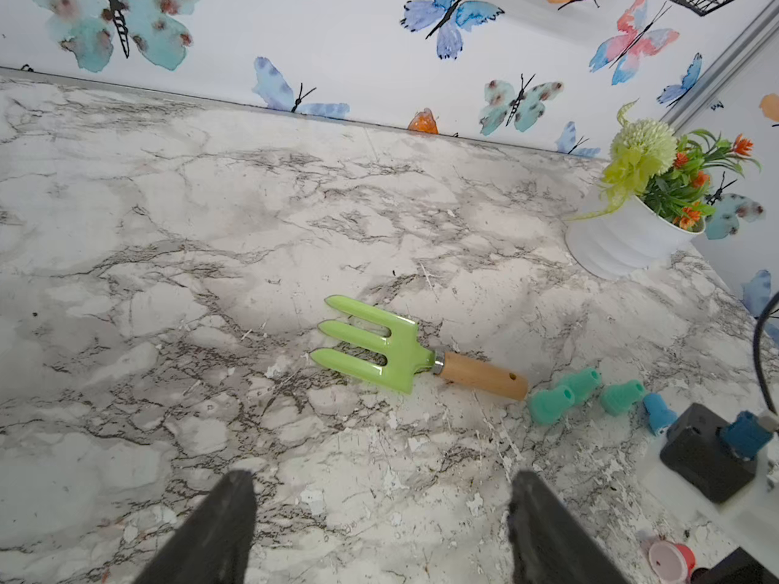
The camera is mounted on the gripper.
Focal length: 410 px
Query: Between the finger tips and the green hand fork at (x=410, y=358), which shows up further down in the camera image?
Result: the finger tips
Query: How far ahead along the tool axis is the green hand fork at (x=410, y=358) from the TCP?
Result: about 21.9 cm
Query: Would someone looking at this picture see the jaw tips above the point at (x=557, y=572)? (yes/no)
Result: yes
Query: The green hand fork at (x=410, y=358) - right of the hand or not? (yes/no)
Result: yes
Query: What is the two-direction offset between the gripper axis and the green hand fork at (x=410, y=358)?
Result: 2.9 cm right and 15.2 cm down
